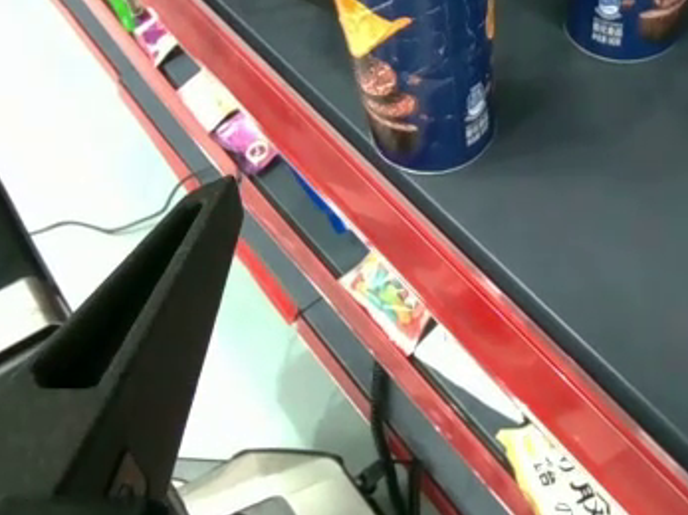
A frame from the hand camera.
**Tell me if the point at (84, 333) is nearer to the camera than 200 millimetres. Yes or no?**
yes

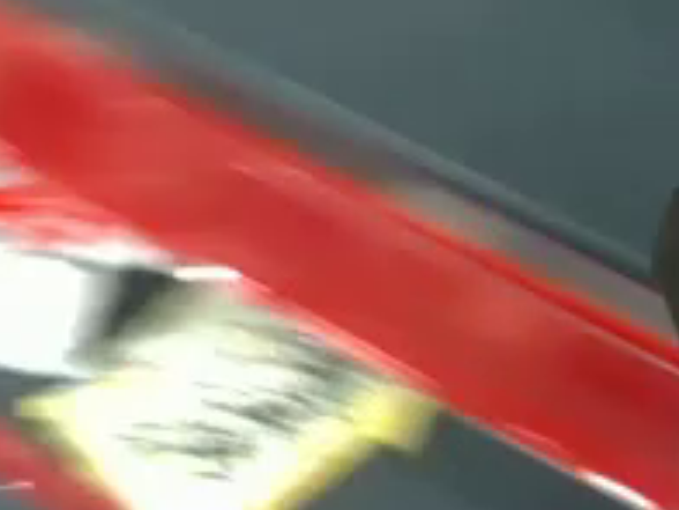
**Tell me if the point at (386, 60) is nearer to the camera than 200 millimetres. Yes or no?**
no

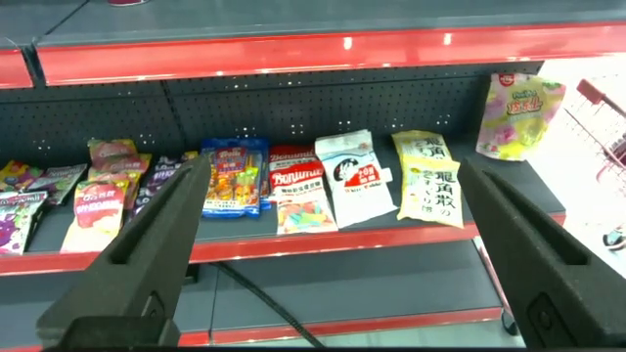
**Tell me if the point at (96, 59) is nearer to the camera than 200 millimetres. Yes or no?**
no

